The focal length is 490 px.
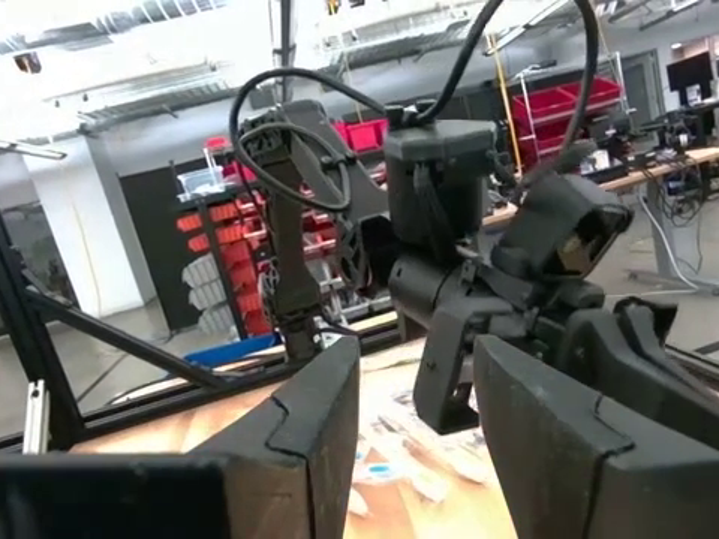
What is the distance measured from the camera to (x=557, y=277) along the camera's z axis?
25.2 cm

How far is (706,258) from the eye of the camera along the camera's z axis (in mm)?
3101

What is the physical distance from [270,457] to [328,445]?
0.042ft

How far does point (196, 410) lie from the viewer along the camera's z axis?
0.693 meters

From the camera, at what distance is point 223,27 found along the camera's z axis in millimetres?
4236

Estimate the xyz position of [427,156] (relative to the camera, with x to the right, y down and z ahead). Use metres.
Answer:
(0.038, -0.063, 0.270)

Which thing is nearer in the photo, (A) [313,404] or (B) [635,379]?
(A) [313,404]

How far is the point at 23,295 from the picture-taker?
65.3cm

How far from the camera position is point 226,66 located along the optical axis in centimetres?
485.4

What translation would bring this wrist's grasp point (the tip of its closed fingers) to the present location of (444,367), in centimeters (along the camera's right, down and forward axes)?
(2.2, 2.1, 9.0)

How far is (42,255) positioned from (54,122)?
1360 millimetres

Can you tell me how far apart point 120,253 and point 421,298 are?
17.987 feet

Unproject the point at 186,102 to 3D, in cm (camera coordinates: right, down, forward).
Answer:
(-176.3, -170.3, 497.0)

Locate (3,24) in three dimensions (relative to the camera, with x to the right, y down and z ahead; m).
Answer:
(-2.706, -1.863, 3.718)

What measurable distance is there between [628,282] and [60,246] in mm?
5265

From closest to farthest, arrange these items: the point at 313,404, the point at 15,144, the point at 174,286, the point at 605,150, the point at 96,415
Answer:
the point at 313,404 → the point at 96,415 → the point at 605,150 → the point at 174,286 → the point at 15,144

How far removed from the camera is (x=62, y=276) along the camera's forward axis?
5.084m

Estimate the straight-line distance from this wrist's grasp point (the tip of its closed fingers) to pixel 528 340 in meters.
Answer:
0.137

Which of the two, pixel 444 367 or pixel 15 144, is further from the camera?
pixel 15 144

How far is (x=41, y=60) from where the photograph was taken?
428.5 cm

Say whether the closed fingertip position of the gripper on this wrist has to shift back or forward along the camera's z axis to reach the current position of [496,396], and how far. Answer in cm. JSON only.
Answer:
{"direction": "back", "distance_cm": 1.9}

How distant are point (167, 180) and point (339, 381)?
4203 millimetres

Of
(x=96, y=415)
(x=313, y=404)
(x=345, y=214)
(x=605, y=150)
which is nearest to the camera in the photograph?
(x=313, y=404)

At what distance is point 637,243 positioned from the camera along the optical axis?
3662mm

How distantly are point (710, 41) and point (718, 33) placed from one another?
0.098m

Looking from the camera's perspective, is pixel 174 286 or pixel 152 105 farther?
pixel 152 105

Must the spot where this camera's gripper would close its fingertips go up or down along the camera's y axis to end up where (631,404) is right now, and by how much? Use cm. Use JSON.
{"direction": "down", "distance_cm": 4.0}
